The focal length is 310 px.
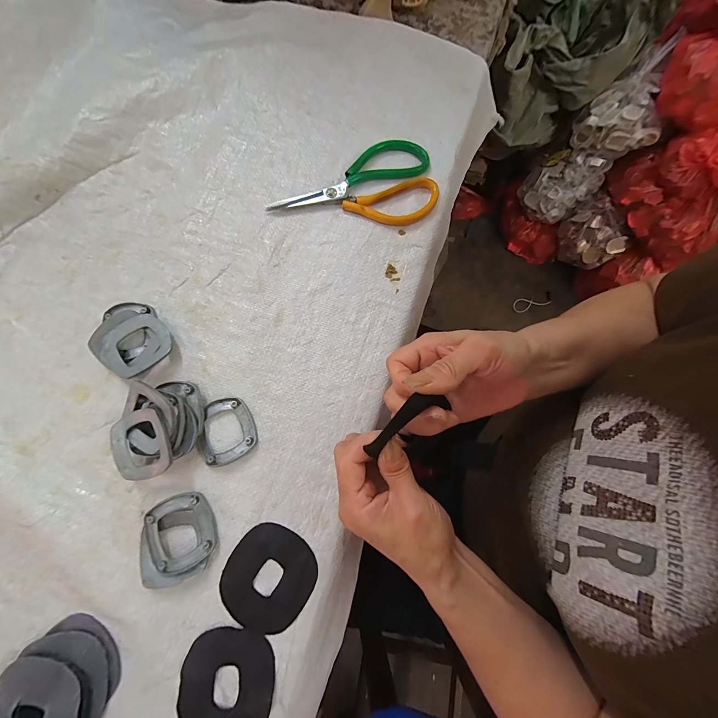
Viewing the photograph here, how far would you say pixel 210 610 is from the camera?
27.7 centimetres

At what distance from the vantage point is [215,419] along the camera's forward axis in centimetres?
31.6

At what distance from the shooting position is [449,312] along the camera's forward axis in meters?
1.08

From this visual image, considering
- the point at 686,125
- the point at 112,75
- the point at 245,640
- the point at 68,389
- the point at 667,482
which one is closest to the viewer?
the point at 667,482

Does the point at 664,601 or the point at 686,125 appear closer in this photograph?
the point at 664,601

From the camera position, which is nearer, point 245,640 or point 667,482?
point 667,482

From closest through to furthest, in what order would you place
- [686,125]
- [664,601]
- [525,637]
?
[664,601], [525,637], [686,125]

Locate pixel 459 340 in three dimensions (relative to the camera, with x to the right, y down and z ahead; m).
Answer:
(0.072, -0.013, 0.226)

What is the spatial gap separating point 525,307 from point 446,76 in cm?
86.9

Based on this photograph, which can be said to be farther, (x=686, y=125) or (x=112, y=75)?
(x=686, y=125)

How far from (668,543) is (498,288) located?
1067 millimetres

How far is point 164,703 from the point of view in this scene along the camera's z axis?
0.848 feet

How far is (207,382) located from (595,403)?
0.35 metres

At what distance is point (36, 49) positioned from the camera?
40.8cm

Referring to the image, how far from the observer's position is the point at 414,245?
14.02 inches

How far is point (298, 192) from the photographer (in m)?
0.37

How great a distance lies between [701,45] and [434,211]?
0.98 metres

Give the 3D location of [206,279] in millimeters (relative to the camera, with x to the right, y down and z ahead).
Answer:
(-170, -89, 352)

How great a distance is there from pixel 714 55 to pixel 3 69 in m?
1.34

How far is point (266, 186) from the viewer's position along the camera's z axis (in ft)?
1.24

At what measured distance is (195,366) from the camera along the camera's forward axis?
32.8 centimetres

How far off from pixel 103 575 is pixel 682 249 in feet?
4.59

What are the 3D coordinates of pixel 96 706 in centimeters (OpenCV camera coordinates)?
(-21.6, 28.6, 25.9)
